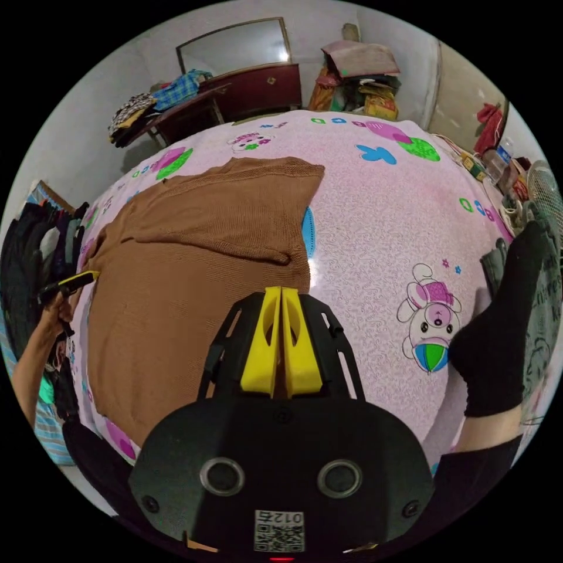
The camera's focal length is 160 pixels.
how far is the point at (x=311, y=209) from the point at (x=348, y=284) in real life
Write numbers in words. One hundred nine millimetres.
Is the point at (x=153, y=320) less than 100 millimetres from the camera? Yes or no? No.
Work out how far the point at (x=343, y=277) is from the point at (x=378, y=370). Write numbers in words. One hundred five millimetres.
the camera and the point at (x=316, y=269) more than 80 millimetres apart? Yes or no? Yes.
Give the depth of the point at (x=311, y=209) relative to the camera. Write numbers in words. Two hundred millimetres.
